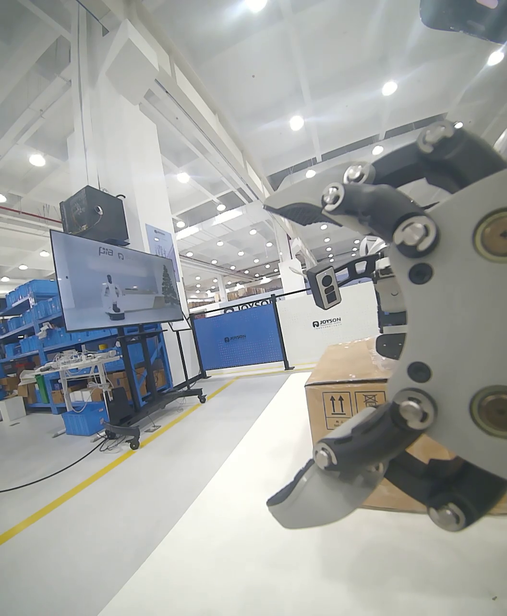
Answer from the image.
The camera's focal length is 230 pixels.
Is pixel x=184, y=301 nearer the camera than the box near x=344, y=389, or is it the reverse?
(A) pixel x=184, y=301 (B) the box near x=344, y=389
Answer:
B
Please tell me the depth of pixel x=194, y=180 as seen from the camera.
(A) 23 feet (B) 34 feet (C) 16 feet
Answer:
C
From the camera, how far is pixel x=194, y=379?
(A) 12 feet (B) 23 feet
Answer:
A
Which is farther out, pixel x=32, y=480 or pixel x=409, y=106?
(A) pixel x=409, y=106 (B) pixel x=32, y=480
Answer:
A
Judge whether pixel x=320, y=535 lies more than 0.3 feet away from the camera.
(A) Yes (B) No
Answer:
A
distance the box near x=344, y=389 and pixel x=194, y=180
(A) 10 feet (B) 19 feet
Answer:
B
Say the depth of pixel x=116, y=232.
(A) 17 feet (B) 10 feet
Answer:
B
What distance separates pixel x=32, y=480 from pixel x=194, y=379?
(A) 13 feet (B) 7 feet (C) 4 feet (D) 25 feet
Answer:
B
